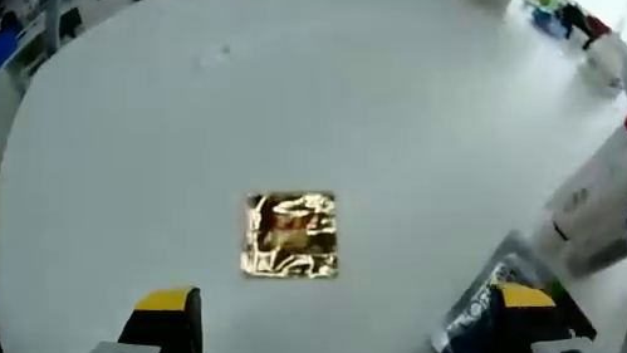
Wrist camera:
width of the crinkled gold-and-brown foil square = 63 millimeters
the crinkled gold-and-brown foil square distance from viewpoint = 177 millimeters
